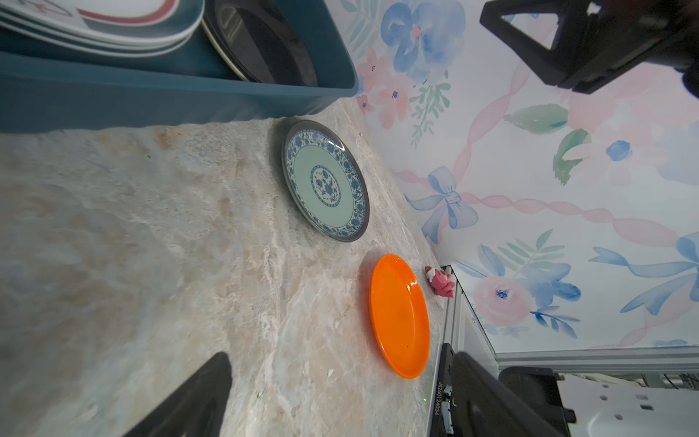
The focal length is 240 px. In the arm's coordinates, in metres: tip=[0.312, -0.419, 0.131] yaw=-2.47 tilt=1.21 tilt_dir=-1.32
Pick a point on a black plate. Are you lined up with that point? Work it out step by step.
Black plate: pixel (253, 37)
Spot straight below the gripper: (215, 370)
Offset right in the image ≈ -0.052 m, ignoring height (the point only appears right of the landing spot because of the viewpoint)
Offset up in the image ≈ 0.295 m
Image right, in the arm's axes = (cos(yaw), sin(yaw)) = (cos(-2.47), sin(-2.47)) = (-0.783, -0.622)
Image up, in the arm's axes = (-sin(yaw), cos(yaw)) = (0.622, -0.783)
Move = offset right · image right + offset up · image up = -0.052 · (-0.783, -0.622) + 0.295 · (0.622, -0.783) = (0.224, -0.199) m
Target = tip + move = (0.312, -0.419) + (0.224, -0.199) = (0.536, -0.618) m
Distance to move = √(0.224² + (-0.199)²) = 0.300 m
Lined up (within 0.02 m)? 0.300 ≥ 0.02, so no
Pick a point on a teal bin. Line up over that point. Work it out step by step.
Teal bin: pixel (64, 88)
Spot straight below the gripper: (215, 370)
Offset right in the image ≈ -0.113 m
Offset up in the image ≈ 0.086 m
Image right, in the arm's axes = (cos(yaw), sin(yaw)) = (cos(-2.47), sin(-2.47)) = (-0.783, -0.622)
Image up, in the arm's axes = (-sin(yaw), cos(yaw)) = (0.622, -0.783)
Move = offset right · image right + offset up · image up = -0.113 · (-0.783, -0.622) + 0.086 · (0.622, -0.783) = (0.142, 0.003) m
Target = tip + move = (0.312, -0.419) + (0.142, 0.003) = (0.454, -0.416) m
Distance to move = √(0.142² + 0.003²) = 0.142 m
Lined up to begin with (within 0.02 m)? 0.142 ≥ 0.02, so no
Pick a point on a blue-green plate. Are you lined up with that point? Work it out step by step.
Blue-green plate: pixel (324, 176)
Spot straight below the gripper: (215, 370)
Offset right in the image ≈ 0.085 m
Offset up in the image ≈ 0.211 m
Image right, in the arm's axes = (cos(yaw), sin(yaw)) = (cos(-2.47), sin(-2.47)) = (-0.783, -0.622)
Image up, in the arm's axes = (-sin(yaw), cos(yaw)) = (0.622, -0.783)
Move = offset right · image right + offset up · image up = 0.085 · (-0.783, -0.622) + 0.211 · (0.622, -0.783) = (0.065, -0.218) m
Target = tip + move = (0.312, -0.419) + (0.065, -0.218) = (0.377, -0.637) m
Distance to move = √(0.065² + (-0.218)²) = 0.227 m
Lined up (within 0.02 m)? 0.227 ≥ 0.02, so no
